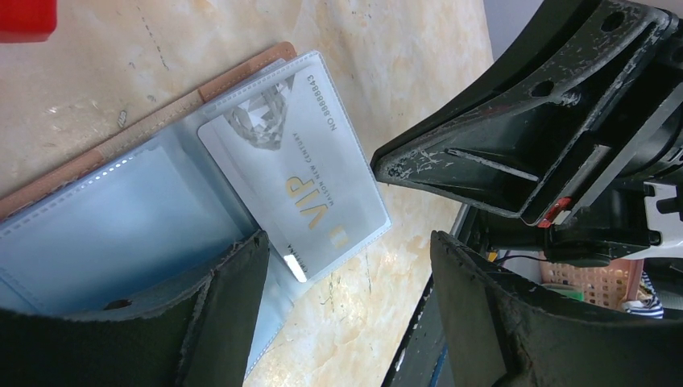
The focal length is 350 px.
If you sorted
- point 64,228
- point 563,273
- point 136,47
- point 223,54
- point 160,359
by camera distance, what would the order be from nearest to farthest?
point 160,359
point 64,228
point 136,47
point 223,54
point 563,273

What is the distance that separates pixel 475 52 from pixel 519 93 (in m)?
0.348

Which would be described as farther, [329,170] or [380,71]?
[380,71]

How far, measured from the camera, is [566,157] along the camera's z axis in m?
0.160

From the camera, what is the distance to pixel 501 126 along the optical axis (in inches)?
6.32

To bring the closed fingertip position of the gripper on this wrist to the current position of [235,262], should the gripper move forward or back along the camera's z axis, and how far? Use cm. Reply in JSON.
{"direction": "back", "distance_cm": 4.1}

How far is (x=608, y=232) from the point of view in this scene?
0.313 meters

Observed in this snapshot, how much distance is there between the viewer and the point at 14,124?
0.307 ft

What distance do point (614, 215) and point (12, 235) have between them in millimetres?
402

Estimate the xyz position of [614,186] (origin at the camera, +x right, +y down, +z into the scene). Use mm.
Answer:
(251, -7, 323)

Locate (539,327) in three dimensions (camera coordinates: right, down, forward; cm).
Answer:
(3.5, 2.5, 6.3)

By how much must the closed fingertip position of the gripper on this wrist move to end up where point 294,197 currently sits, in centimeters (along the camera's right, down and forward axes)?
(-2.3, -1.8, 0.3)

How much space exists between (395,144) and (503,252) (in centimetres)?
39.5

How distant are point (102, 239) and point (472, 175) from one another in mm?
156

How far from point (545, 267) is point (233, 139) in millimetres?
812

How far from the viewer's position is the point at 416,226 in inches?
11.47

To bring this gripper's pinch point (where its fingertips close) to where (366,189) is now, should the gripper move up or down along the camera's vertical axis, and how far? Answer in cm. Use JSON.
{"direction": "up", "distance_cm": 2.1}

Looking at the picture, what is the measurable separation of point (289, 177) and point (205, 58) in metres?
0.059

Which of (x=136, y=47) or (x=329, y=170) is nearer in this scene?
(x=136, y=47)

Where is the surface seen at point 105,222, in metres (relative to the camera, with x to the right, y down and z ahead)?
(-0.071, 0.008, 0.101)

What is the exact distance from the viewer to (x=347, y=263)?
21.3cm

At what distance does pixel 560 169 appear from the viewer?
16.2 cm

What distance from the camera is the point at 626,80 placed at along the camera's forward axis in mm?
142

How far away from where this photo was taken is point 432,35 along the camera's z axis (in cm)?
33.6

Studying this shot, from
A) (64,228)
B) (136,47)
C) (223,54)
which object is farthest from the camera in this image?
(223,54)

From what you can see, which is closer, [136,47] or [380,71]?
[136,47]

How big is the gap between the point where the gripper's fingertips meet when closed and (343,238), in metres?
0.022
